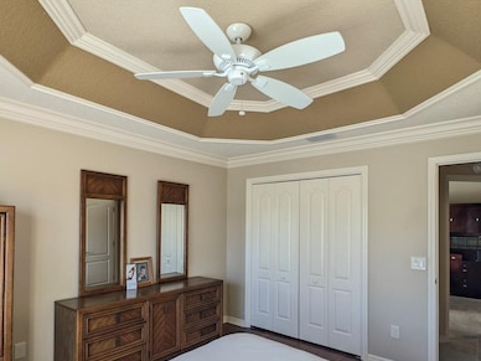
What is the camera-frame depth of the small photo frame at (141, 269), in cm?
349.6
